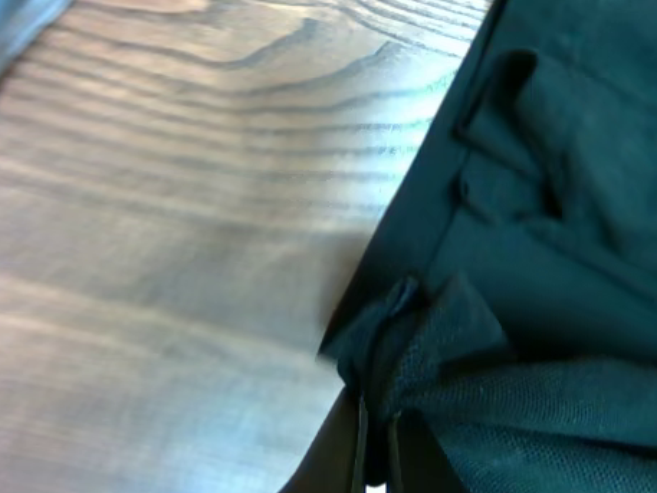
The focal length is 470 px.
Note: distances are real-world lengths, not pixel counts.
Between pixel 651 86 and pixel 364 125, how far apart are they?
0.112 metres

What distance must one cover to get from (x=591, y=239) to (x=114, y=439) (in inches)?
8.16

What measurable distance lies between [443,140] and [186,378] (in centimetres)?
13.9

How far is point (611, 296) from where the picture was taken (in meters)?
0.176

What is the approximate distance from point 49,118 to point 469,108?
156 mm

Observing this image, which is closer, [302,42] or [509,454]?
[509,454]

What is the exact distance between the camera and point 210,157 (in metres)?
0.181

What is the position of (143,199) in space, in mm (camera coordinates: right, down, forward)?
(-69, -18, 185)

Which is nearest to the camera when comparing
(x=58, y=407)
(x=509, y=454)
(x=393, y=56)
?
(x=509, y=454)

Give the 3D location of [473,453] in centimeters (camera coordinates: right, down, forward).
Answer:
(4.6, 6.6, 14.4)

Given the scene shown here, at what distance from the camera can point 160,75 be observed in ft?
0.585

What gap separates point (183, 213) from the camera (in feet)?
0.606

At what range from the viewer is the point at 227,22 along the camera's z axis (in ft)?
0.573

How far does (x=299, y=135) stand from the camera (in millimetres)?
178

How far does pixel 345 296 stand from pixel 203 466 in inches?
3.65

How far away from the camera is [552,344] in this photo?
0.180 meters

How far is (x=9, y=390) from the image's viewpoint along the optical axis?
19.8cm

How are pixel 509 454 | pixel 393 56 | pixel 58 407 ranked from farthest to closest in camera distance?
pixel 58 407 > pixel 393 56 > pixel 509 454

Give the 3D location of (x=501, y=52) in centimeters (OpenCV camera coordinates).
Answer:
(6.5, -7.3, 16.8)

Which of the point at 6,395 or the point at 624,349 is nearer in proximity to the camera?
the point at 624,349

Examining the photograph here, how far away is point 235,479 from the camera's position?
0.199 m

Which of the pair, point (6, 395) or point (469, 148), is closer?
point (469, 148)

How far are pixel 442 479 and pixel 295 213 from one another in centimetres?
13.4
